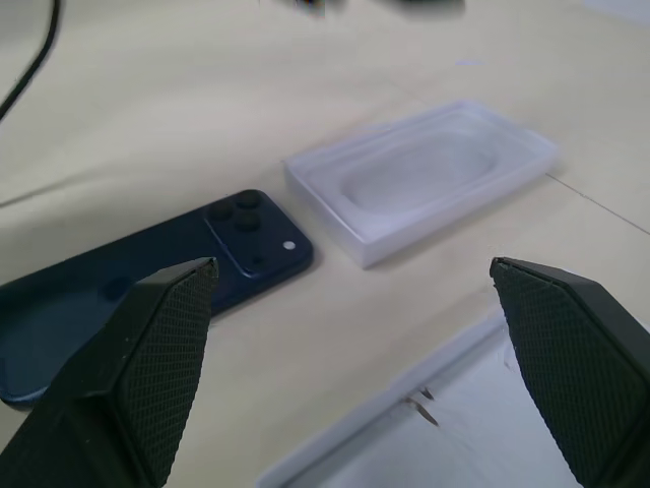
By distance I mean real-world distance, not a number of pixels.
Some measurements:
[INFO] the point at column 73, row 276 ↔ the point at column 325, row 430 distance: 6.1 in
[INFO] the point at column 73, row 276 depth value: 8.4 in
[INFO] direct distance the point at column 277, row 163–the point at column 541, row 302: 9.1 in
[INFO] viewer distance to the point at column 434, row 210: 9.3 in
[INFO] 3D distance between the point at column 347, row 255 and the point at column 446, row 470: 4.5 in
[INFO] the point at column 277, row 163 z distance from camera: 11.3 in
